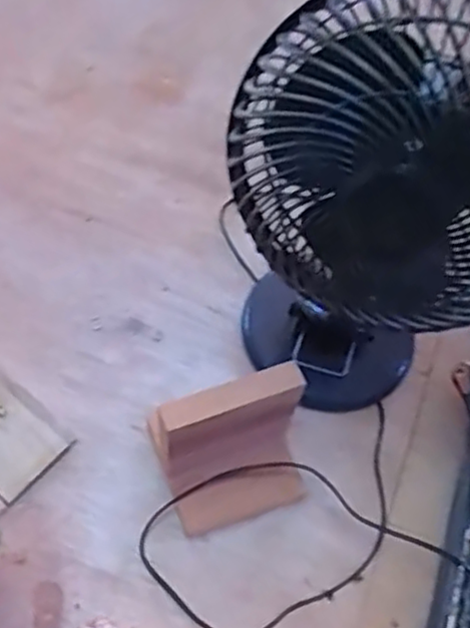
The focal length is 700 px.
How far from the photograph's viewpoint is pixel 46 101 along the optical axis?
0.724m

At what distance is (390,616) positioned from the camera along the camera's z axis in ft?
1.749

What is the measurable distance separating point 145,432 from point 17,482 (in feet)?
0.364

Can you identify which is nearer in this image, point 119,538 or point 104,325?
point 119,538

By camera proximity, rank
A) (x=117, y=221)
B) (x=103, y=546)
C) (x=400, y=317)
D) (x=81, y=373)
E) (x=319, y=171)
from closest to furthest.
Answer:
(x=319, y=171), (x=400, y=317), (x=103, y=546), (x=81, y=373), (x=117, y=221)

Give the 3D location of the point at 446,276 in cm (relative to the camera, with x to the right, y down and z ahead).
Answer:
(12.2, -2.1, 42.5)

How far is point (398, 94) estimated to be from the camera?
368 millimetres

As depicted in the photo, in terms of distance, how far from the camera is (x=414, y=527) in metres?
0.562

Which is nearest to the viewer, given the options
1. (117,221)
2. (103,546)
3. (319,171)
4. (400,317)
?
(319,171)

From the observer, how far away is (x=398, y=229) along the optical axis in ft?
1.362

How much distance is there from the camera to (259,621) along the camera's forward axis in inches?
20.34

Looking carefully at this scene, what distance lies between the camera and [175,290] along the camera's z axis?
0.646 metres

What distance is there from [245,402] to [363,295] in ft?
0.341

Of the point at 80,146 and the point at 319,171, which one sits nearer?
the point at 319,171

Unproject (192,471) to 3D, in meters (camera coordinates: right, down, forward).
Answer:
(-0.034, 0.125, 0.548)

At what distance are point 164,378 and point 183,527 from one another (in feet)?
0.433

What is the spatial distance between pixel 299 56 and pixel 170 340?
286mm

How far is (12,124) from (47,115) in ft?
0.121

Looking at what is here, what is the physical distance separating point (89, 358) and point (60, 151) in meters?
0.221

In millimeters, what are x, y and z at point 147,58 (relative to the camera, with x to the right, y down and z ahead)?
(-91, -258, 733)

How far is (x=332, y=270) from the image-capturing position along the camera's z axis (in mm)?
445

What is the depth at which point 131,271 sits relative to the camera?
646mm
